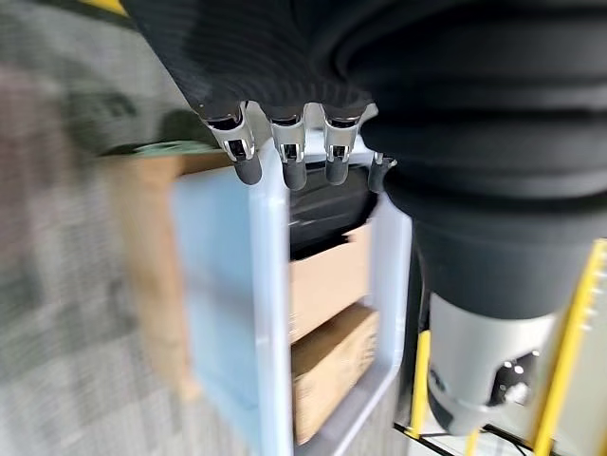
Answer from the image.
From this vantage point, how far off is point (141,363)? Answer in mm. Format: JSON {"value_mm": 696}
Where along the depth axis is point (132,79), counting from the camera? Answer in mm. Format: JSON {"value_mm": 519}
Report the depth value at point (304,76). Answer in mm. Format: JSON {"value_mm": 77}
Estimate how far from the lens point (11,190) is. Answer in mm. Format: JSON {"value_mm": 448}
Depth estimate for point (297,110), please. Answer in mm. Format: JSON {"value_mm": 131}
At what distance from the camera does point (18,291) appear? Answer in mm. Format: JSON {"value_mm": 494}
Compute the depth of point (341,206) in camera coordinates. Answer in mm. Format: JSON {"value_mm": 476}
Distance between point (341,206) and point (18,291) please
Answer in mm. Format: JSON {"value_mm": 556}
